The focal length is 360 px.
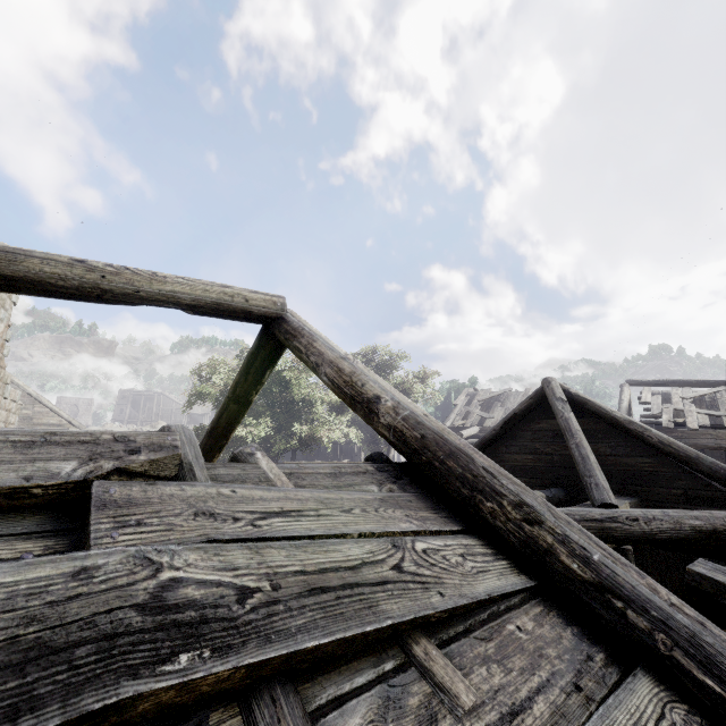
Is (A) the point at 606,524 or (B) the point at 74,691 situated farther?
(A) the point at 606,524

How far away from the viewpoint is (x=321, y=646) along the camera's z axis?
1.10m

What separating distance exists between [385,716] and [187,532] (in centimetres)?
87

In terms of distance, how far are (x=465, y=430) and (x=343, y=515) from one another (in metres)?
19.1

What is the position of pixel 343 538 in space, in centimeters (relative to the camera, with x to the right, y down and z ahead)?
(-9, 83, 172)

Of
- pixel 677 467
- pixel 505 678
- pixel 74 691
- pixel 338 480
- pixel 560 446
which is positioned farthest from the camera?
pixel 560 446

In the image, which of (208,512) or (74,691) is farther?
(208,512)

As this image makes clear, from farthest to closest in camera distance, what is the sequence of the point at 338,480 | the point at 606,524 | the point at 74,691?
1. the point at 606,524
2. the point at 338,480
3. the point at 74,691

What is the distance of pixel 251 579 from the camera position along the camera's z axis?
119 cm

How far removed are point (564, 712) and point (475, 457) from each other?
1415 mm

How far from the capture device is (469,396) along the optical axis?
2553 cm

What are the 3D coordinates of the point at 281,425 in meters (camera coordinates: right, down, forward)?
(-5.35, 4.15, 23.92)

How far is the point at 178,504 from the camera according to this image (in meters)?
1.46

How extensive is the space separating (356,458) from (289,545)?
4034 centimetres

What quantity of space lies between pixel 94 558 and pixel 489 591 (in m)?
1.62

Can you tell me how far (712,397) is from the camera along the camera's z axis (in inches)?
683

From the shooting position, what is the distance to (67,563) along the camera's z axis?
0.99 meters

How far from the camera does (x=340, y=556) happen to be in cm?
151

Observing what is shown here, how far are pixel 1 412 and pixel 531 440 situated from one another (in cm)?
1804

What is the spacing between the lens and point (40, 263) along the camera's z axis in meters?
3.50

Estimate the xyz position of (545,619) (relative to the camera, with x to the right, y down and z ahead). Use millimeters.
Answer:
(912, 1286, 1817)

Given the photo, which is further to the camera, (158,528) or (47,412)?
(47,412)

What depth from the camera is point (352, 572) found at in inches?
56.5
